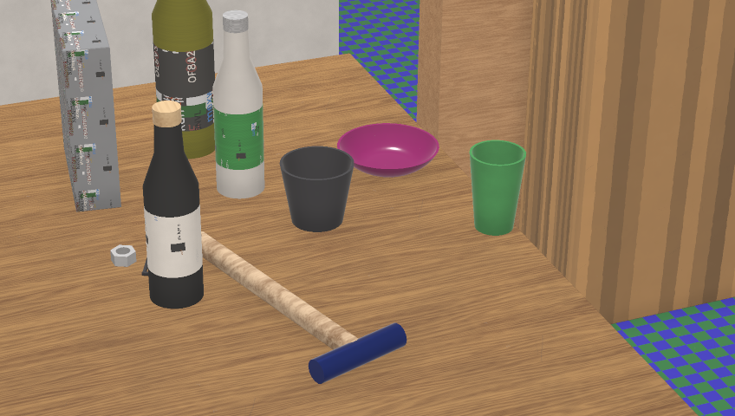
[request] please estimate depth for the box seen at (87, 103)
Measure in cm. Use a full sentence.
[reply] Along the camera's viewing axis, the box seen at (87, 103) is 191 centimeters out.
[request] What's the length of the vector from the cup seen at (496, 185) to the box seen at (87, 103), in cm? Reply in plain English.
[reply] Straight-line distance, the cup seen at (496, 185) to the box seen at (87, 103): 49 centimeters.
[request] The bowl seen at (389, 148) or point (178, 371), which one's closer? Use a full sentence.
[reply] Of the bowl seen at (389, 148) and point (178, 371), the one nearer the lens is point (178, 371).
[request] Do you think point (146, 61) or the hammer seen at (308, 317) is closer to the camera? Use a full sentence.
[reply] Of point (146, 61) and the hammer seen at (308, 317), the one in front from the camera's view is the hammer seen at (308, 317).
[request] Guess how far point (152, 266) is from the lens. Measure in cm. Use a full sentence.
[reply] Measured from the camera, point (152, 266) is 177 centimeters away.
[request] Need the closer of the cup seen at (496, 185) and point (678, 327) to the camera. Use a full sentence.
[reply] Depth-wise, of the cup seen at (496, 185) and point (678, 327), the nearer is the cup seen at (496, 185).
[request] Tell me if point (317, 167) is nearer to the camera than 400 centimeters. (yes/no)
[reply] Yes
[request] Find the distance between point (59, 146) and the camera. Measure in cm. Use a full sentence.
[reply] Along the camera's viewing axis, point (59, 146) is 212 centimeters out.
